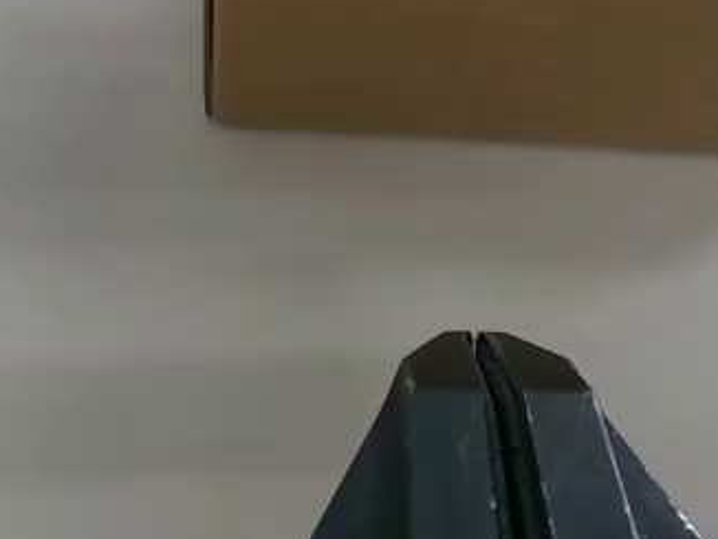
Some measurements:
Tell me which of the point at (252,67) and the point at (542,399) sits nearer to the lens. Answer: The point at (542,399).
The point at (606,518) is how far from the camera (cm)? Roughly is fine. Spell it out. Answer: Six centimetres.
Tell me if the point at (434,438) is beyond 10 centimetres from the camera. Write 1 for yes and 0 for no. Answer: 0
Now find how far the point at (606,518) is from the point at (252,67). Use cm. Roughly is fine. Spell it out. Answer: Thirteen centimetres.
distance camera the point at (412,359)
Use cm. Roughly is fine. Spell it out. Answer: Eight centimetres.
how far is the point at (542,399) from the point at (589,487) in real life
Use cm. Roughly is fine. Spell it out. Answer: One centimetre.
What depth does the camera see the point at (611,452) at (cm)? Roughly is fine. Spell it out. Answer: Seven centimetres.
